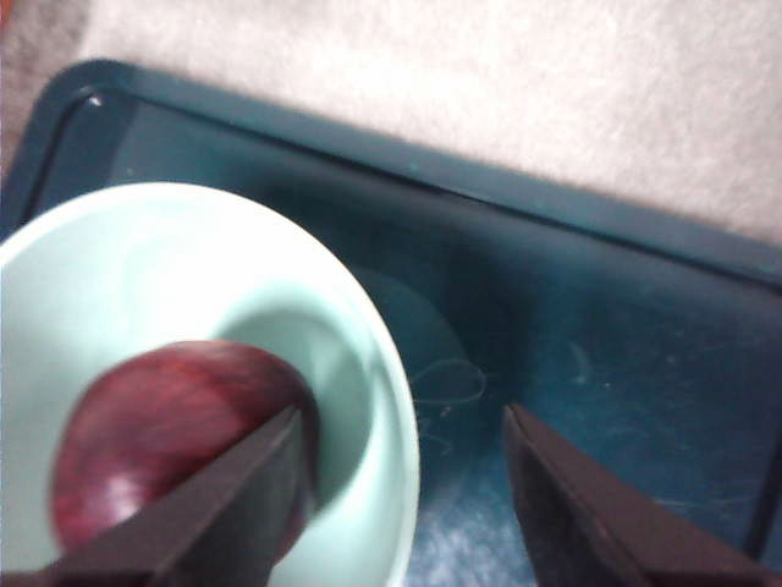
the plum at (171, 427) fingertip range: 49 millimeters.
